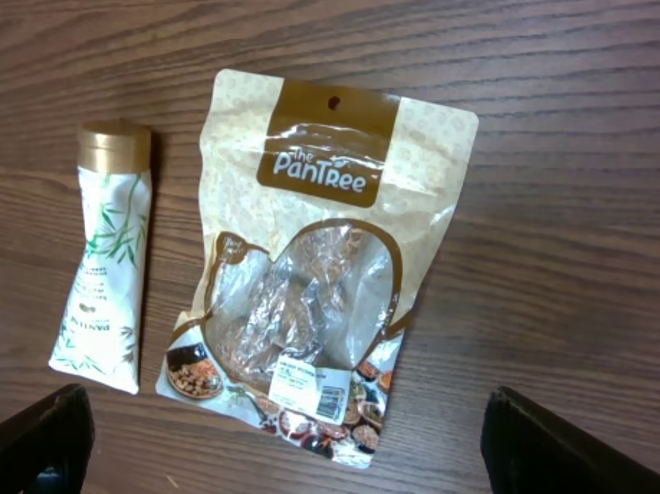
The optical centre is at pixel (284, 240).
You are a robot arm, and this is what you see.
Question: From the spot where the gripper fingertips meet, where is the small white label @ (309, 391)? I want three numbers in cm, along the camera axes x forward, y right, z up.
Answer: 19.7, 1.6, -6.0

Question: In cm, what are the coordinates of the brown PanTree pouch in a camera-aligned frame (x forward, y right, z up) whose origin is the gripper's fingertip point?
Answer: 17.1, 2.9, 8.0

